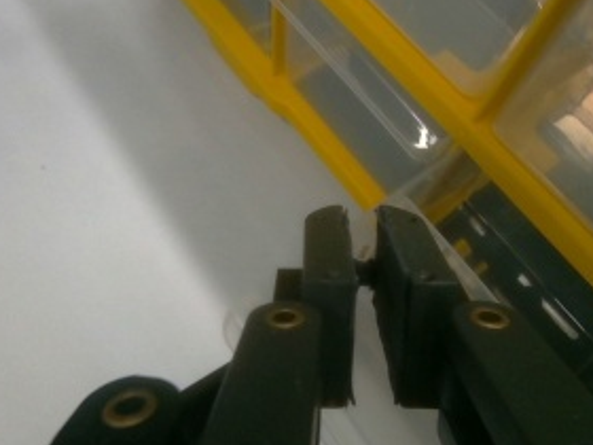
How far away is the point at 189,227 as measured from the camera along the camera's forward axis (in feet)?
0.86

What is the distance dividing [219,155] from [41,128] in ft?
0.36

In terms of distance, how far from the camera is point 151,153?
11.07 inches

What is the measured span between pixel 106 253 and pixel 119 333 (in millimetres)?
45

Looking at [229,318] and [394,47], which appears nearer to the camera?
[394,47]

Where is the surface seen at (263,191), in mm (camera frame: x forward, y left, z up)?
(275, 19, 18)

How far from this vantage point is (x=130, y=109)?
29.2cm

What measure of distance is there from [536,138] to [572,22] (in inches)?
1.47

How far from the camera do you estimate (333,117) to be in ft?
0.84

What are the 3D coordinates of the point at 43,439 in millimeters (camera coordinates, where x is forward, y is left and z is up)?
(218, 116, -100)

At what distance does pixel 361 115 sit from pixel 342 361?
0.18m

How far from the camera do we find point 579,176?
0.14 metres

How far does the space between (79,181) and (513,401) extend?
0.27m

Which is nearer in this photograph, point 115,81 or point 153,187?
point 153,187

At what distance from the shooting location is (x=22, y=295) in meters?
0.24

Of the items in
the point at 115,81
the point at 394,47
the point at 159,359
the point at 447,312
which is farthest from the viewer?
the point at 115,81

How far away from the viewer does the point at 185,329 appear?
0.24m

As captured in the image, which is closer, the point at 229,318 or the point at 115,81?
the point at 229,318

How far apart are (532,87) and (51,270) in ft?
0.79

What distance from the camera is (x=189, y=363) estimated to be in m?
0.23

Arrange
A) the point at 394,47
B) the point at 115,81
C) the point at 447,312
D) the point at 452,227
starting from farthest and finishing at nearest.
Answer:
1. the point at 115,81
2. the point at 452,227
3. the point at 394,47
4. the point at 447,312

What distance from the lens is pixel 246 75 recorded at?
11.39 inches

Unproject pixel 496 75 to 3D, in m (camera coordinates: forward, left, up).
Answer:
(0.145, -0.065, 0.048)
